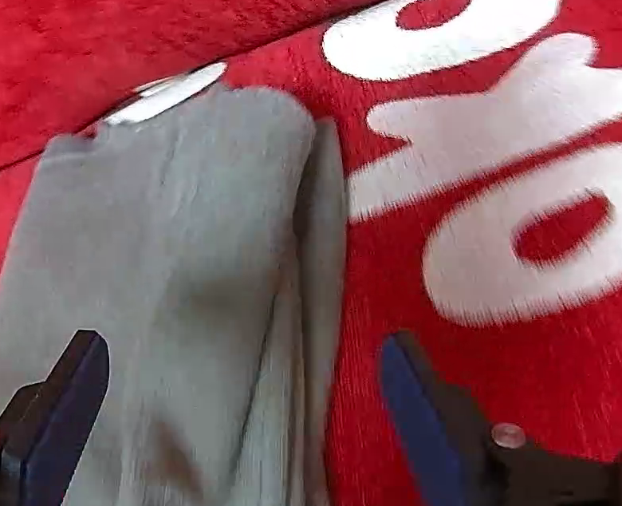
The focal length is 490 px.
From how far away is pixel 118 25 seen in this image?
24.2 centimetres

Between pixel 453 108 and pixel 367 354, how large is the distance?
119 millimetres

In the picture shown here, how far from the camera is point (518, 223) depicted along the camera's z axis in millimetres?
186

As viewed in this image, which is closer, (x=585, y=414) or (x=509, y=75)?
(x=585, y=414)

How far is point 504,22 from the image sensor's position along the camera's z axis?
0.731 ft

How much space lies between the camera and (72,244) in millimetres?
249

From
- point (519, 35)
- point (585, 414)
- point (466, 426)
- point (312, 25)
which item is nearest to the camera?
point (466, 426)

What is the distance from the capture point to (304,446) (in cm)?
17.2

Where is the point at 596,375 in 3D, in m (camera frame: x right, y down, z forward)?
(0.104, 0.045, 0.152)

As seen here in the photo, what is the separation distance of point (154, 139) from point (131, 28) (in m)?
0.067

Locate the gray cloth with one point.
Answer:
[174, 307]

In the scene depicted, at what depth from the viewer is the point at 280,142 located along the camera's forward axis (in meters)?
0.209

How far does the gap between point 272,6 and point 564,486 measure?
9.97 inches

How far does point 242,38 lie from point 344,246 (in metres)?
0.145

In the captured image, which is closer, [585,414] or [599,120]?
[585,414]

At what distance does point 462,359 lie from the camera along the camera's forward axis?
0.176 metres

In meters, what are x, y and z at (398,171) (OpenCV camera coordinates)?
(0.040, -0.036, 0.218)

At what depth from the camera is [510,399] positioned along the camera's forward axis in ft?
0.532
